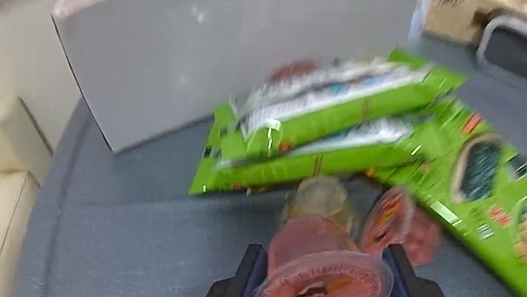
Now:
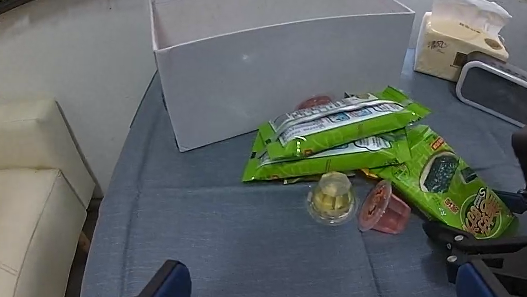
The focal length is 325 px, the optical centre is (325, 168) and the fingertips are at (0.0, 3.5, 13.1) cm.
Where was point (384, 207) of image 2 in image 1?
[404, 231]
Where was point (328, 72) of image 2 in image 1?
[312, 30]
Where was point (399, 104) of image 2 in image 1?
[418, 69]
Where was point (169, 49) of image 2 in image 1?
[74, 11]
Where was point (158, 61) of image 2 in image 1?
[62, 30]
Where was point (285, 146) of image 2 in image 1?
[249, 137]
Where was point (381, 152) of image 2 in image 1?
[400, 142]
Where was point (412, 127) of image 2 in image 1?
[439, 101]
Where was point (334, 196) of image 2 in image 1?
[321, 216]
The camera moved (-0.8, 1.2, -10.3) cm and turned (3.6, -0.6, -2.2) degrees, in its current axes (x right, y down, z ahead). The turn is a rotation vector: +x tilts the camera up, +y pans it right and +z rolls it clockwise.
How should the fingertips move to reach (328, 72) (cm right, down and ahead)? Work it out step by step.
Same point in image 1: (312, 30)
Lens distortion: too large to triangulate
Depth by eye ≈ 34.0 cm
Right of the camera ≈ 0.3 cm
Down from the camera ≈ -10.3 cm
From the fingertips = (right, down, depth) - fingertips = (0.3, -10.3, 34.0) - (0.0, 3.5, 13.1) = (0.3, -13.8, 20.9) cm
Between the fingers? no
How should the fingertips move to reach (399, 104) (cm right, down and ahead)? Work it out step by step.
Same point in image 1: (418, 69)
Lens distortion: too large to triangulate
Depth by eye ≈ 30.9 cm
Right of the camera ≈ 7.2 cm
Down from the camera ≈ -6.3 cm
From the fingertips = (right, down, depth) - fingertips = (7.2, -6.3, 30.9) - (0.0, 3.5, 13.1) = (7.2, -9.8, 17.8) cm
Between the fingers? no
